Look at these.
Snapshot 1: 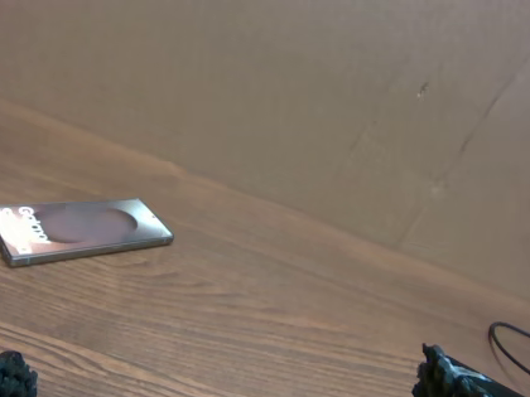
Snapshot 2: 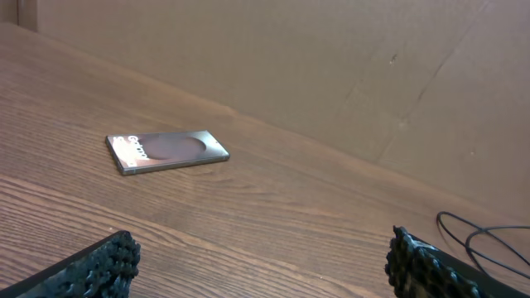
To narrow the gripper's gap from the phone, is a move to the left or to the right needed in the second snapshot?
left

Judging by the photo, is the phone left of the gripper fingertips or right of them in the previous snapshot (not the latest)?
left

